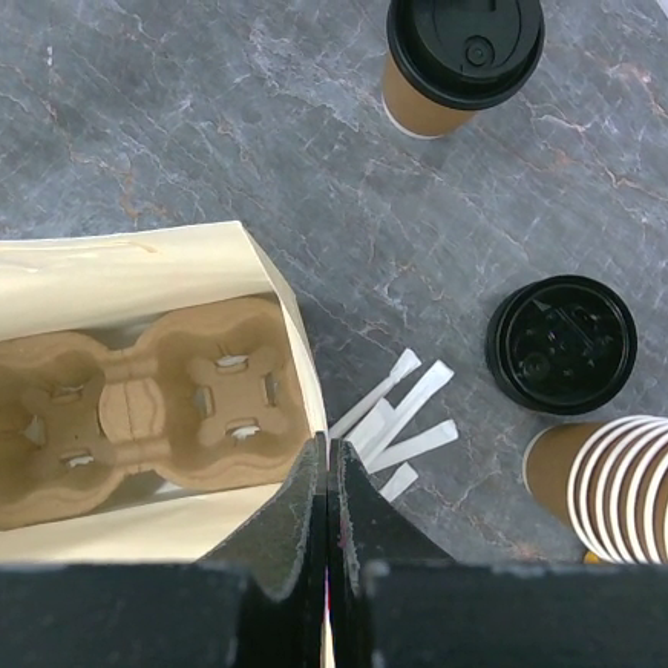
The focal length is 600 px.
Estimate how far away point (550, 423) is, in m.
0.434
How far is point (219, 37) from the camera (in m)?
0.402
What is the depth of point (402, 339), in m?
0.420
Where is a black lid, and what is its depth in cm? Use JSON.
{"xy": [468, 54], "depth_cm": 31.9}
